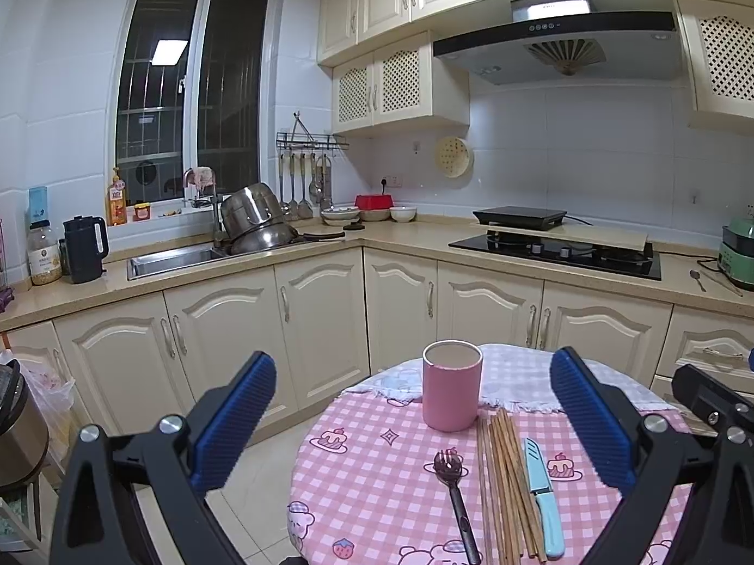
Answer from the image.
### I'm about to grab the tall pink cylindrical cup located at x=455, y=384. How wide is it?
7.7 centimeters

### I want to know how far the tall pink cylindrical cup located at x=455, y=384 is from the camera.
40.7 centimeters

